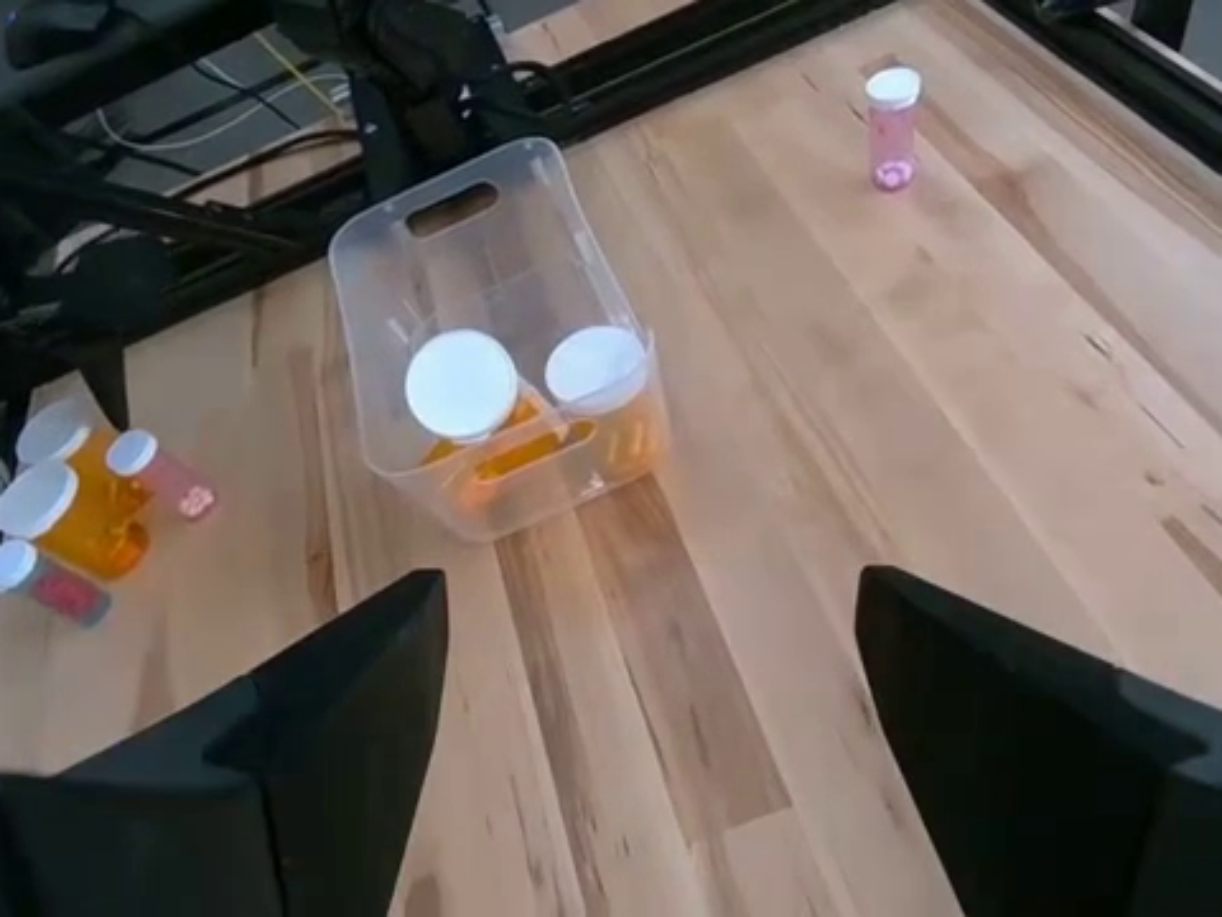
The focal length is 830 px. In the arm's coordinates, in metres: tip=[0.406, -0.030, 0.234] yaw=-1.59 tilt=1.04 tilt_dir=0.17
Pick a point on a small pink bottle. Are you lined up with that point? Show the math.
Small pink bottle: at (892, 85)
Spot straight below the gripper: (816, 903)
Offset right in the picture: about 0.104 m
Offset up in the picture: about 0.367 m
Picture right, in the arm's axes = (cos(yaw), sin(yaw)) = (cos(-1.59), sin(-1.59)) = (-0.019, -1.000)
Picture up, in the arm's axes = (-sin(yaw), cos(yaw)) = (1.000, -0.019)
Move = offset right * picture right + offset up * picture up = 0.104 * (-0.019, -1.000) + 0.367 * (1.000, -0.019) = (0.365, -0.111) m
New position = tip + move = (0.406, -0.030) + (0.365, -0.111) = (0.771, -0.141) m
Length of the move = sqrt(0.365^2 + (-0.111)^2) = 0.382 m
Lined up (within 0.02 m)? 0.382 >= 0.02, so no
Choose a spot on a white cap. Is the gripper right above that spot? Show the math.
White cap: at (462, 385)
Spot straight below the gripper: (816, 903)
Offset right in the picture: about -0.101 m
Offset up in the picture: about 0.170 m
Picture right, in the arm's axes = (cos(yaw), sin(yaw)) = (cos(-1.59), sin(-1.59)) = (-0.019, -1.000)
Picture up, in the arm's axes = (-sin(yaw), cos(yaw)) = (1.000, -0.019)
Move = offset right * picture right + offset up * picture up = -0.101 * (-0.019, -1.000) + 0.170 * (1.000, -0.019) = (0.172, 0.098) m
New position = tip + move = (0.406, -0.030) + (0.172, 0.098) = (0.578, 0.068) m
Length of the move = sqrt(0.172^2 + 0.098^2) = 0.198 m
Lined up (within 0.02 m)? 0.198 >= 0.02, so no
